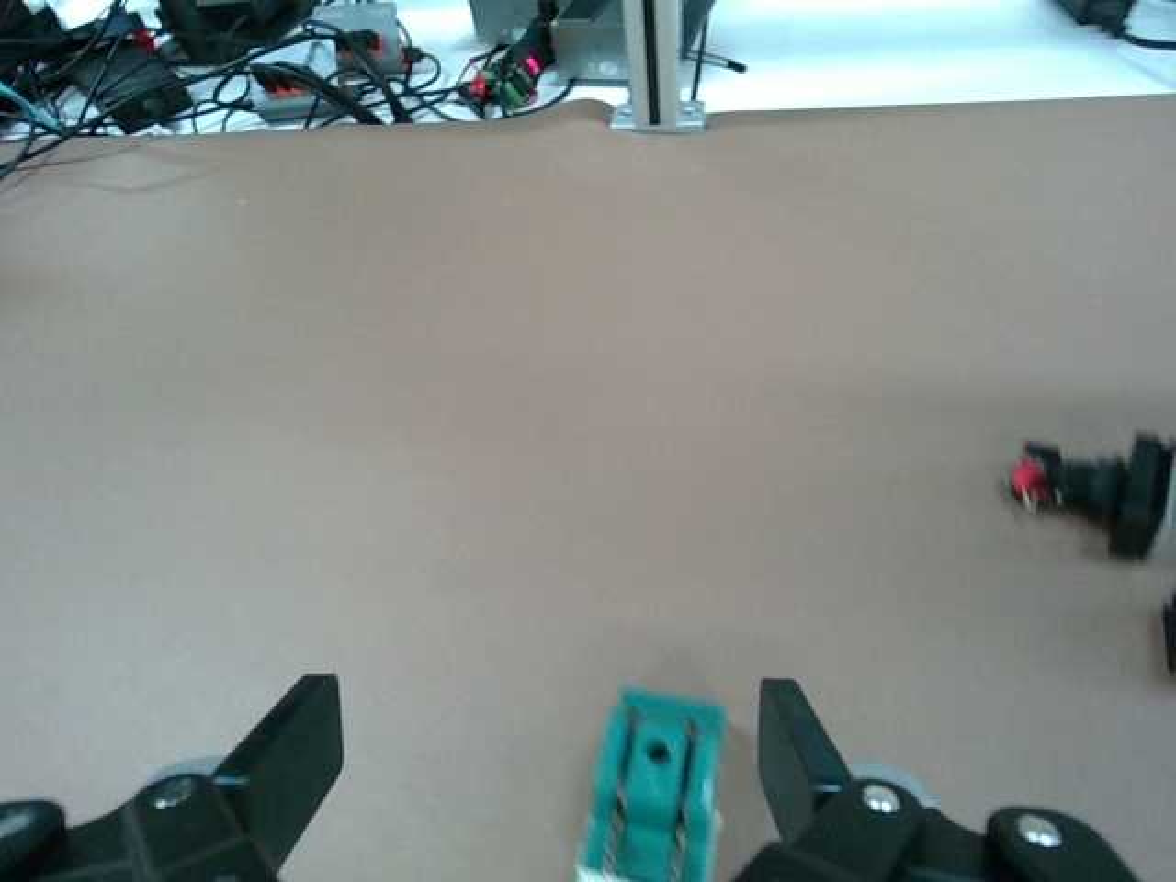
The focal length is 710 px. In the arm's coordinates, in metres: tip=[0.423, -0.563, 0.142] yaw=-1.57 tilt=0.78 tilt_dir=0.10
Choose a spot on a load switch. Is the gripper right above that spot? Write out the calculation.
Load switch: at (653, 781)
Spot straight below the gripper: (602, 822)
Gap right in the image ≈ 0.019 m
Gap up in the image ≈ 0.010 m
Image right, in the arm's axes = (cos(yaw), sin(yaw)) = (cos(-1.57), sin(-1.57)) = (0.001, -1.000)
Image up, in the arm's axes = (-sin(yaw), cos(yaw)) = (1.000, 0.001)
Move = gap right · image right + gap up · image up = 0.019 · (0.001, -1.000) + 0.010 · (1.000, 0.001) = (0.010, -0.019) m
New position = tip + move = (0.423, -0.563) + (0.010, -0.019) = (0.433, -0.582) m
Length of the move = √(0.010² + (-0.019)²) = 0.021 m
Lined up (within 0.02 m)? 0.021 ≥ 0.02, so no
